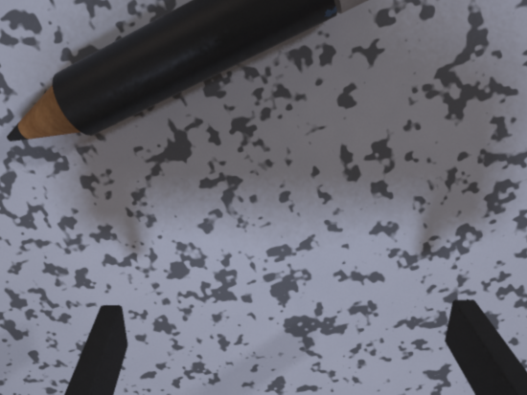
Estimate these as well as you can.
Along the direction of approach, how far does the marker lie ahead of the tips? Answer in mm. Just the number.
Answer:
7
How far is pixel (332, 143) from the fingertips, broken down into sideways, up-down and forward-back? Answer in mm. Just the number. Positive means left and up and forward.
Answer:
(-13, +38, +24)
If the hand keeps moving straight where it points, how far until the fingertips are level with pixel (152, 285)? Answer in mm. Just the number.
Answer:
27
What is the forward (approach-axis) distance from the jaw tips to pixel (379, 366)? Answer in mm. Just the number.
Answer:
26
